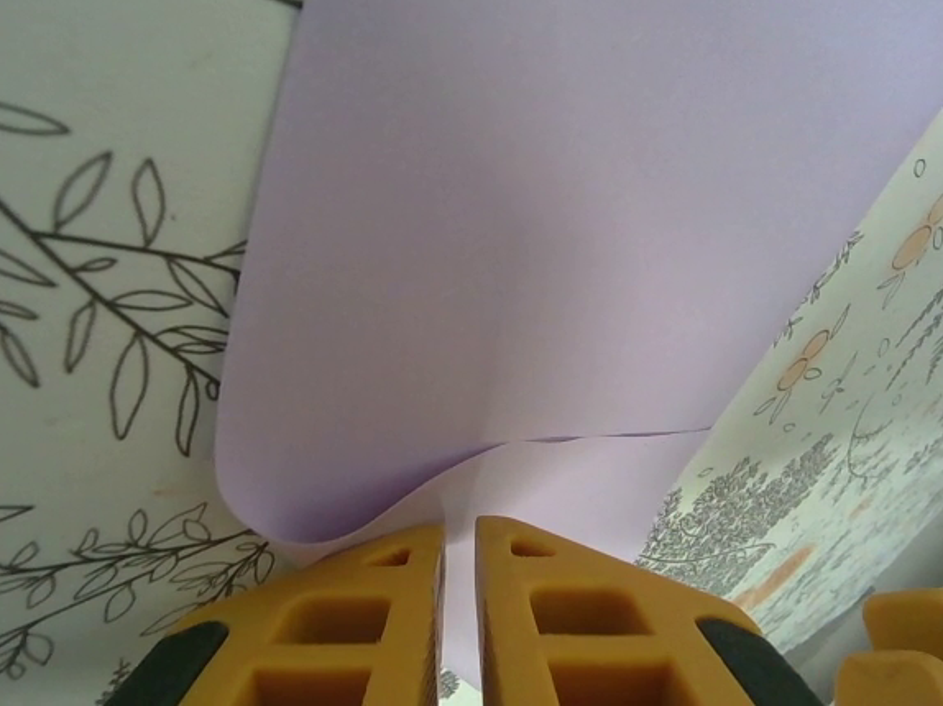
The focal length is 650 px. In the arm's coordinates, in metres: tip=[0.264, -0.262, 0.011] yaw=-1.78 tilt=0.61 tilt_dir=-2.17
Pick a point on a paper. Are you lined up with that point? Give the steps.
Paper: at (575, 155)
Where the gripper would land if lowered vertically: (447, 535)
Gap right in the picture ~ 0.016 m
Gap up in the picture ~ 0.056 m
Picture right, in the arm's axes = (cos(yaw), sin(yaw)) = (cos(-1.78), sin(-1.78)) = (-0.208, -0.978)
Picture up, in the arm's axes = (-sin(yaw), cos(yaw)) = (0.978, -0.208)
Move = gap right * picture right + gap up * picture up = 0.016 * (-0.208, -0.978) + 0.056 * (0.978, -0.208) = (0.051, -0.027) m
Goal = tip + move = (0.264, -0.262) + (0.051, -0.027) = (0.315, -0.289) m
Distance to move = sqrt(0.051**2 + (-0.027)**2) = 0.058 m
Lined up (within 0.02 m)? 0.058 >= 0.02, so no
